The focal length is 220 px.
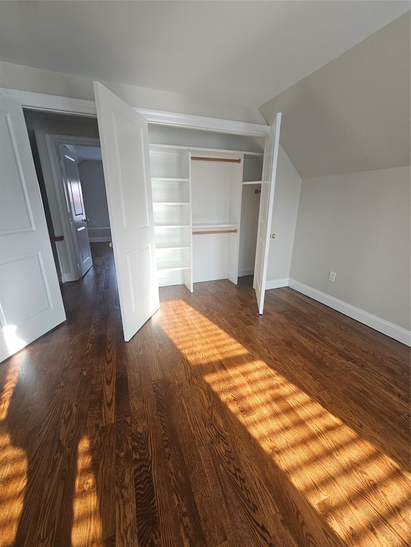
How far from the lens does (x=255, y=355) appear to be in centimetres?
191

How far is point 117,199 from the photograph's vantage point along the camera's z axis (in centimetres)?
176

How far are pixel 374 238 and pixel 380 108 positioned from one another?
114 cm

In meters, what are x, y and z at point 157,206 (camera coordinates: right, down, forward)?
(-0.69, -0.94, 3.06)

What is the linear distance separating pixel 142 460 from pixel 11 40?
110 inches

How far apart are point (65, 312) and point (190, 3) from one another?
293cm

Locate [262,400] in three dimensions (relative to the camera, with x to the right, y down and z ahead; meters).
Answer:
(0.39, 0.87, 1.49)

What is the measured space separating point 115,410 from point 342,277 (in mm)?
2643

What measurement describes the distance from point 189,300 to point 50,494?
2111 millimetres

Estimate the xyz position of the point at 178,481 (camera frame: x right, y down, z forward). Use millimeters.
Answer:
(-133, 1013, 1053)

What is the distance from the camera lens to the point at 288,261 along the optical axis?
11.0 feet

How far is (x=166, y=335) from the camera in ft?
7.18

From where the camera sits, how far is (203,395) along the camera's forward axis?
1.52m

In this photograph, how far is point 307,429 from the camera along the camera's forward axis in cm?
130

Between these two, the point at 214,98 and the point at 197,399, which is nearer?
the point at 197,399

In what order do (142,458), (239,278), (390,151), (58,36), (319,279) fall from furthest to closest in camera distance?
(239,278) > (319,279) > (390,151) > (58,36) > (142,458)

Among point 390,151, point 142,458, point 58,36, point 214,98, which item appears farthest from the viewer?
point 214,98

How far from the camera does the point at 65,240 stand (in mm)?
3385

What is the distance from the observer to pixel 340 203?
2521 millimetres

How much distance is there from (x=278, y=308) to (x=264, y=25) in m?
2.49

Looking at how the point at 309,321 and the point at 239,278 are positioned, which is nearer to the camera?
the point at 309,321

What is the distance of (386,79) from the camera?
1493 millimetres
